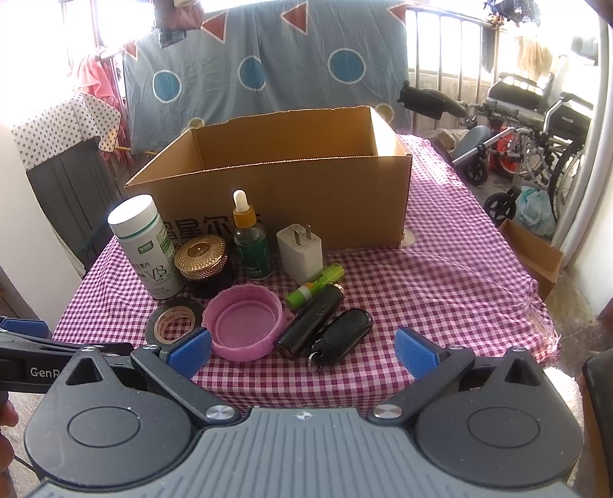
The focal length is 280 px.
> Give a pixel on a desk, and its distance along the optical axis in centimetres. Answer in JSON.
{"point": [441, 284], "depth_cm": 25.4}
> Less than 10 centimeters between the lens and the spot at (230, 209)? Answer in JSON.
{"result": false}
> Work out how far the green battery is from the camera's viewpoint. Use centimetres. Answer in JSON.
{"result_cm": 25.2}
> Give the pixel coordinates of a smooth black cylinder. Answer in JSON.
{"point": [312, 322]}
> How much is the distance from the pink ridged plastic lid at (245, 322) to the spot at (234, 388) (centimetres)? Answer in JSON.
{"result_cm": 6.1}
